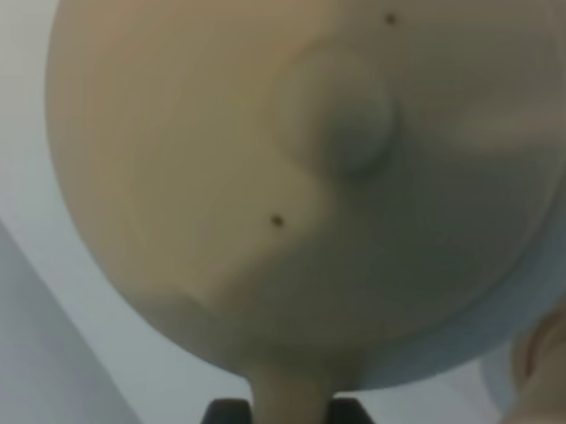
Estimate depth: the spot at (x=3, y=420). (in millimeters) 444 millimeters
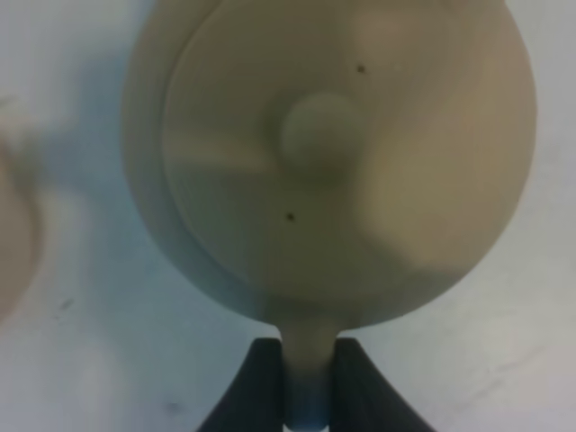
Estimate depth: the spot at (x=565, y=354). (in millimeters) 233 millimeters
